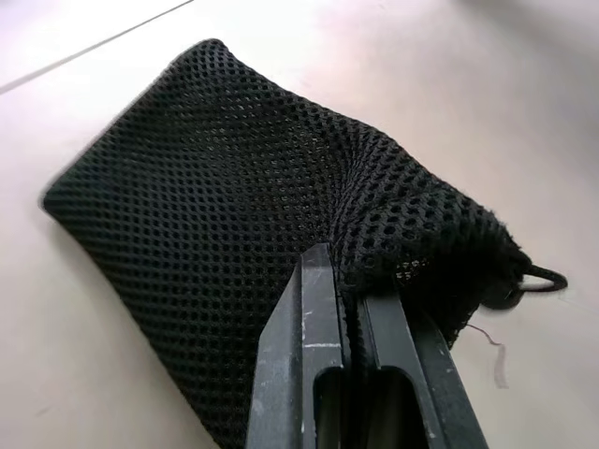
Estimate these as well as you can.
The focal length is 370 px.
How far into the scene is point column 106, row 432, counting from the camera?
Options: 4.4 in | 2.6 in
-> 4.4 in
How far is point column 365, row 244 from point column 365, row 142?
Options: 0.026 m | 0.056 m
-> 0.056 m
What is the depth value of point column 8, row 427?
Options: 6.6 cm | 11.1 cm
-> 11.1 cm
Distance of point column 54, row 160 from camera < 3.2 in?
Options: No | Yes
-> No
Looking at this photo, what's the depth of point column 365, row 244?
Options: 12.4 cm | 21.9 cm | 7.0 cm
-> 7.0 cm
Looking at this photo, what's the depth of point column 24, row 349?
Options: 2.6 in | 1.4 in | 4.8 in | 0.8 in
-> 4.8 in
